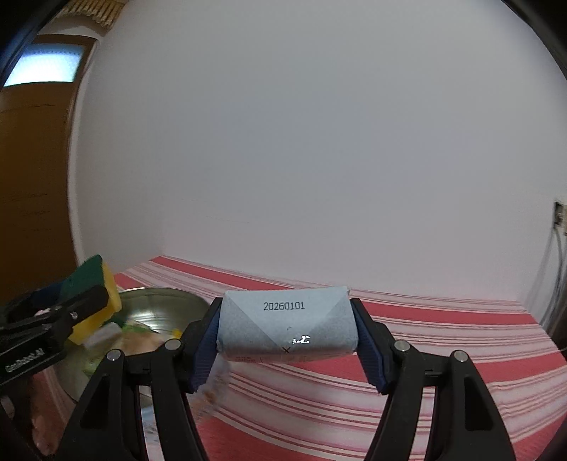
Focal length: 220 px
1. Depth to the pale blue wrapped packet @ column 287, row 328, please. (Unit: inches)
About 3.7 inches.
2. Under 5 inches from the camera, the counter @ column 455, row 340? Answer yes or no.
no
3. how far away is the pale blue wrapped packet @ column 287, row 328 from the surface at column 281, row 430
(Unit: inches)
It comes to 6.6 inches.
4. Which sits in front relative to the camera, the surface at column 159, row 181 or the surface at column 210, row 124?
The surface at column 210, row 124, by the look of it.
